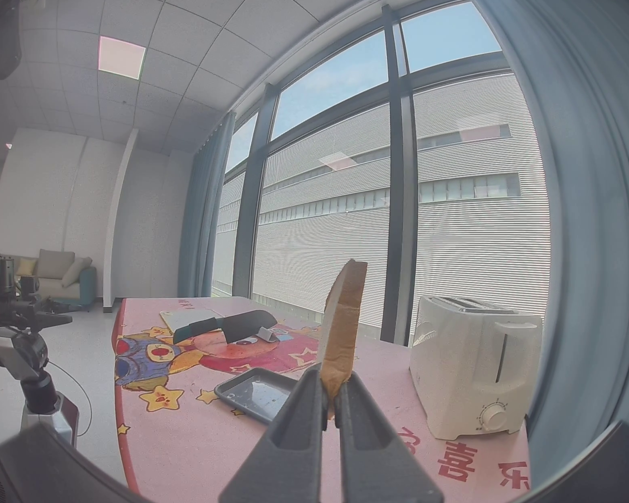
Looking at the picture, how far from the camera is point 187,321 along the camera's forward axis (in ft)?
1.882

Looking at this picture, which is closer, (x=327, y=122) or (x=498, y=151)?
(x=498, y=151)

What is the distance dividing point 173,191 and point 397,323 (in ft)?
13.341

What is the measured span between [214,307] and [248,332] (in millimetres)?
384

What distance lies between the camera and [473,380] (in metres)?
0.168

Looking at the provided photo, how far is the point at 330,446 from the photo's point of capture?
0.588ft

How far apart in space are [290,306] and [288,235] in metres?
0.506

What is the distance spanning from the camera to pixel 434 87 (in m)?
0.796

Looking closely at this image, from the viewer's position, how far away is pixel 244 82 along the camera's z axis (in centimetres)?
193.1

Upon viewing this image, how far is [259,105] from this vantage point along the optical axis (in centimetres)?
219.9

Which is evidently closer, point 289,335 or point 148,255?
point 289,335

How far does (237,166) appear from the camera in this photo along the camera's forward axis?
90.49 inches

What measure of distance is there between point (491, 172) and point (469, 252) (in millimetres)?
330

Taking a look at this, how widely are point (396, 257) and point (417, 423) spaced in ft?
2.204

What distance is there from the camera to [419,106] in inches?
33.73

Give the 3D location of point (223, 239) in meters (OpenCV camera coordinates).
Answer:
(-1.071, -0.143, 2.381)

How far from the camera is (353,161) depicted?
1.127m

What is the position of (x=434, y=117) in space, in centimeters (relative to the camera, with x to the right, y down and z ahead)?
(55.5, -64.7, 80.2)

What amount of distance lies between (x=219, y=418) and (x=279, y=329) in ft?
1.352

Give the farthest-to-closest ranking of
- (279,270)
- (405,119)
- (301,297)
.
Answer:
1. (279,270)
2. (301,297)
3. (405,119)

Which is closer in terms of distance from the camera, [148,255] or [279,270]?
[279,270]

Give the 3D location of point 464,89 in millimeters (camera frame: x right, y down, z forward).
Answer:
(682, -779, 684)

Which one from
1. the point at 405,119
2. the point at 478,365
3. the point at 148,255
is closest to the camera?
the point at 478,365
